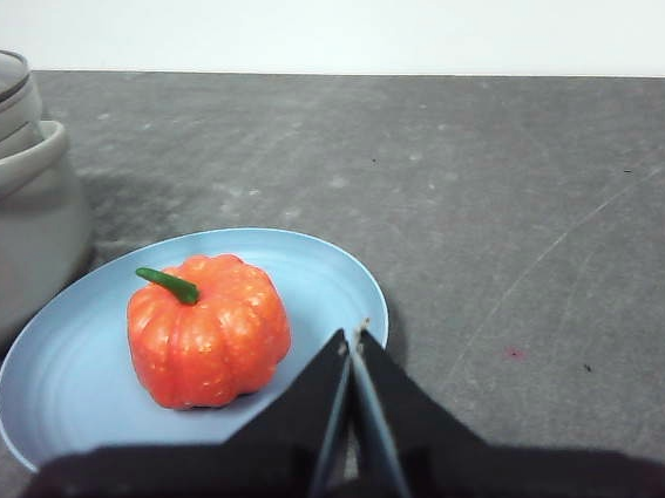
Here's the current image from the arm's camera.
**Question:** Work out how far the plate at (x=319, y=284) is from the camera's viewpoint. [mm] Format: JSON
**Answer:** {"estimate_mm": 344}

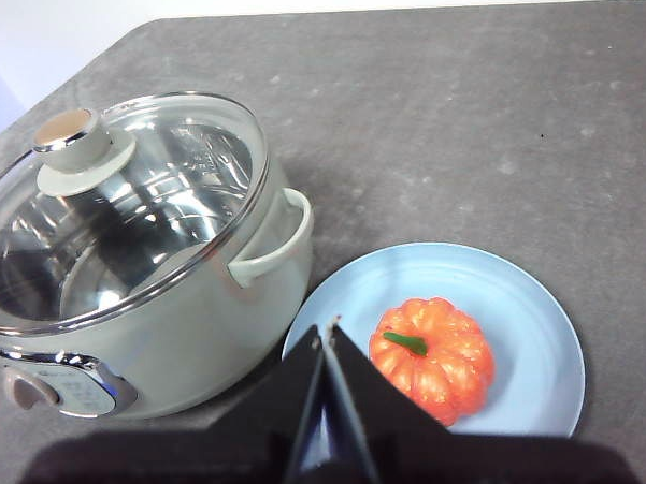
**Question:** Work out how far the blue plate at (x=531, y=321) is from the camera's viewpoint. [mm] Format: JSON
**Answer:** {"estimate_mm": 346}

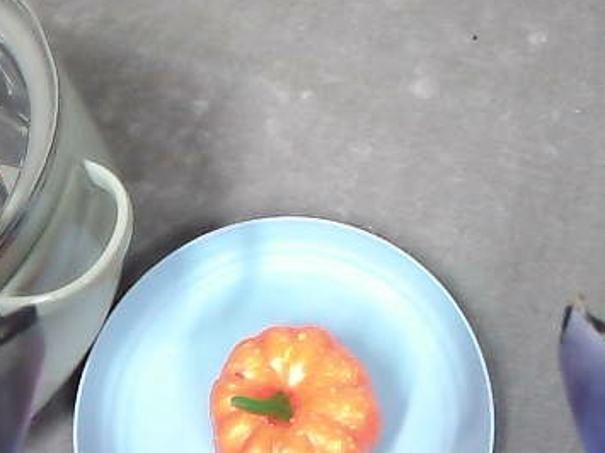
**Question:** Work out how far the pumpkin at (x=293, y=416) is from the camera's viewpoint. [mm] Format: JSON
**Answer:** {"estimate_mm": 339}

